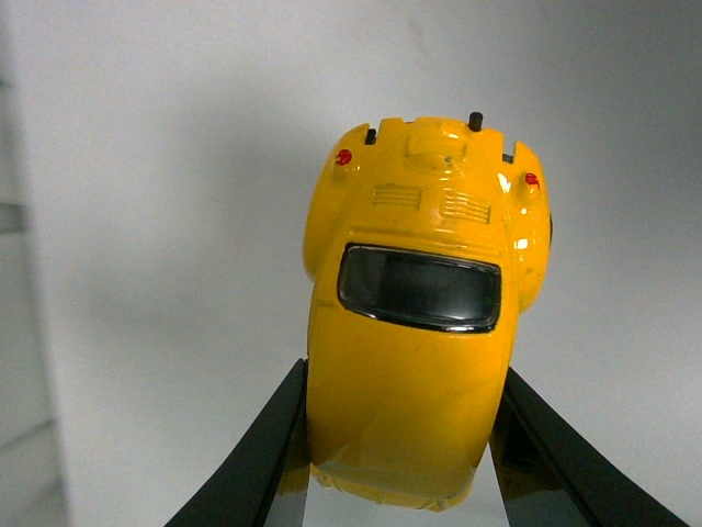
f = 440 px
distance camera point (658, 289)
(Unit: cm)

17.6 cm.

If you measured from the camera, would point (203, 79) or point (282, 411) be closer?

Point (282, 411).

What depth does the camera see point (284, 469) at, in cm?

6.8 cm.

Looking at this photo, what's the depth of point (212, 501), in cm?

6.1 cm.

